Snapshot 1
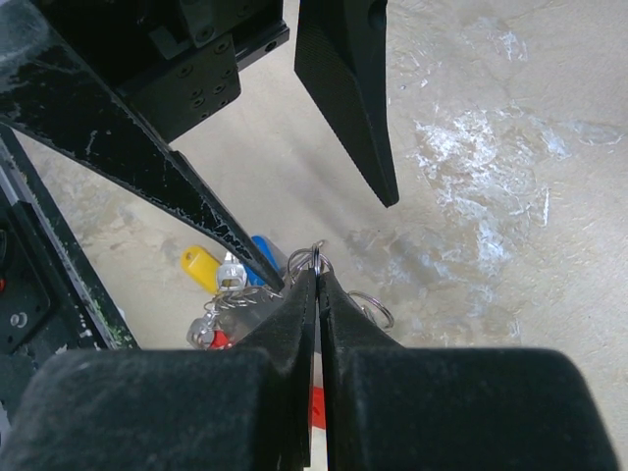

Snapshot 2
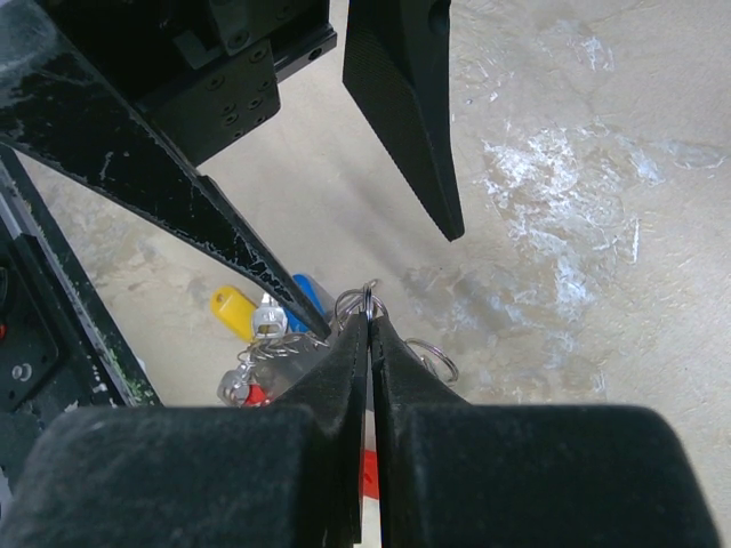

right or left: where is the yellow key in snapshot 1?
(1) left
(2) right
1

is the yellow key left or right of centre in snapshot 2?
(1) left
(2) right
1

